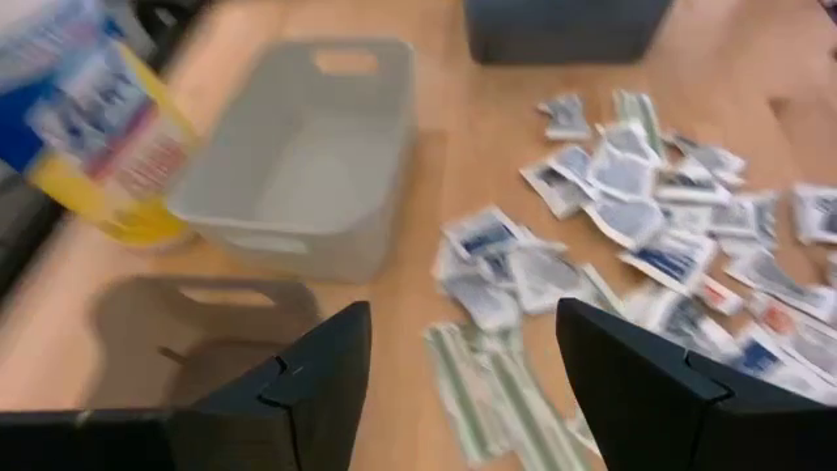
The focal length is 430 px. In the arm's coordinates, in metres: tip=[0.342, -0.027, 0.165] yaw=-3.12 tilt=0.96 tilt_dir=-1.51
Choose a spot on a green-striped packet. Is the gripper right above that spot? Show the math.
Green-striped packet: at (461, 378)
Spot straight below the gripper: (460, 437)
Gap right in the image: about 0.003 m
Gap up in the image: about 0.034 m
Image right, in the arm's axes = (cos(yaw), sin(yaw)) = (cos(-3.12), sin(-3.12)) = (-1.000, -0.022)
Image up, in the arm's axes = (-sin(yaw), cos(yaw)) = (0.022, -1.000)
Move = gap right * image right + gap up * image up = 0.003 * (-1.000, -0.022) + 0.034 * (0.022, -1.000) = (-0.002, -0.034) m
Target = tip + move = (0.342, -0.027) + (-0.002, -0.034) = (0.340, -0.061) m
Length of the move = sqrt((-0.002)^2 + (-0.034)^2) = 0.034 m
Lined up (within 0.02 m)? 0.034 >= 0.02, so no
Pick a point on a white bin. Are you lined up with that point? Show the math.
White bin: at (285, 191)
Spot straight below the gripper: (460, 437)
Gap right in the image: about -0.142 m
Gap up in the image: about 0.201 m
Image right, in the arm's axes = (cos(yaw), sin(yaw)) = (cos(-3.12), sin(-3.12)) = (-1.000, -0.022)
Image up, in the arm's axes = (-sin(yaw), cos(yaw)) = (0.022, -1.000)
Move = gap right * image right + gap up * image up = -0.142 * (-1.000, -0.022) + 0.201 * (0.022, -1.000) = (0.146, -0.198) m
Target = tip + move = (0.342, -0.027) + (0.146, -0.198) = (0.488, -0.225) m
Length of the move = sqrt(0.146^2 + (-0.198)^2) = 0.246 m
Lined up (within 0.02 m)? 0.246 >= 0.02, so no
